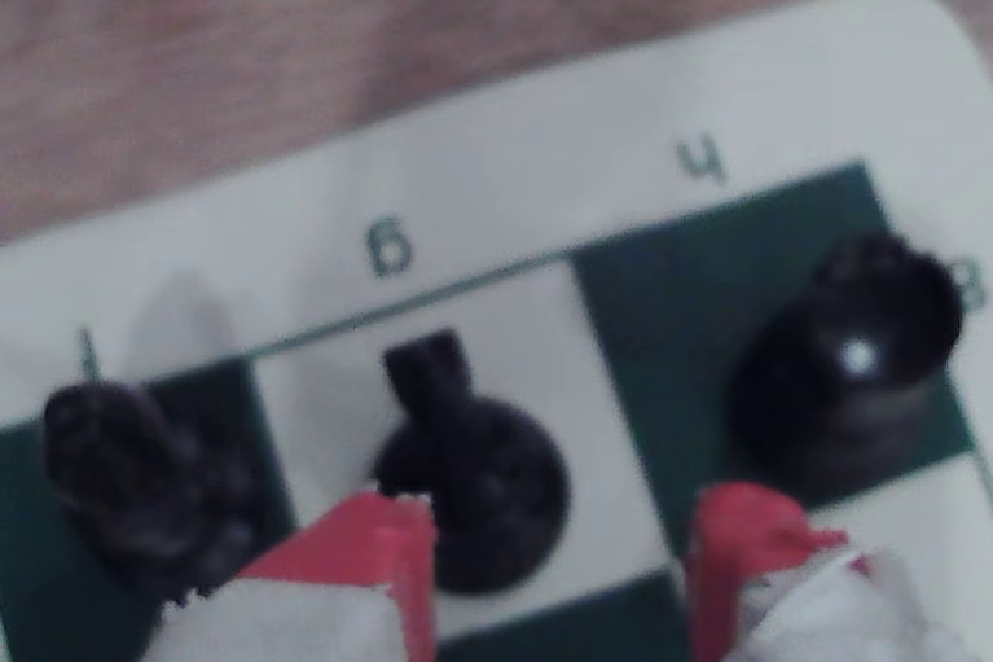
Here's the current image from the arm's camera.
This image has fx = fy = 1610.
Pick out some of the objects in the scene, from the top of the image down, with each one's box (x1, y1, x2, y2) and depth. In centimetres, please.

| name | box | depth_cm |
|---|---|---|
| black chess piece | [729, 233, 965, 499] | 15.8 |
| black chess piece | [375, 330, 570, 595] | 15.5 |
| black chess piece | [40, 380, 263, 601] | 14.9 |

